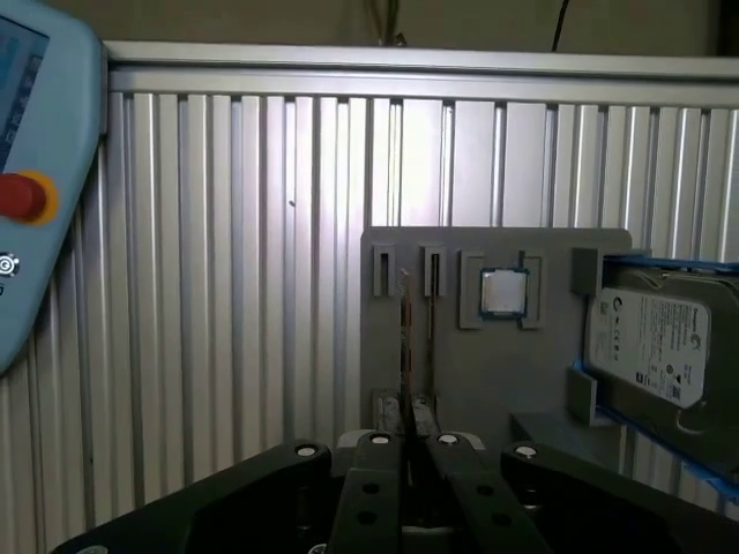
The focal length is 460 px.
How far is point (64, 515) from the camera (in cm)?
35.8
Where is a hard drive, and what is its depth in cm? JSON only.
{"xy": [658, 346], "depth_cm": 26.1}
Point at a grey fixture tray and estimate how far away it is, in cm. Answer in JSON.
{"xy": [462, 371], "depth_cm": 34.6}
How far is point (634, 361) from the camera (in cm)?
28.3
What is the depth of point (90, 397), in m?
0.351
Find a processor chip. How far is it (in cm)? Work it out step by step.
Pixel: (504, 293)
Endpoints: (504, 269), (504, 315)
Apparent size = 315 − 269 = 46 px
Real size ≈ 3.4 cm
Distance from the camera = focal length × real size / apparent size = 460 × 3.4 / 46 = 34.0 cm
